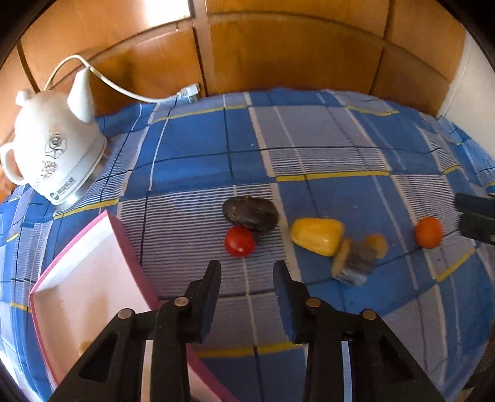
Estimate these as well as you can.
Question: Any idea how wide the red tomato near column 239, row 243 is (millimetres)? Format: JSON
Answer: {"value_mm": 23}

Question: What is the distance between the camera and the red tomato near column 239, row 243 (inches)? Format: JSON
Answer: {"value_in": 5.6}

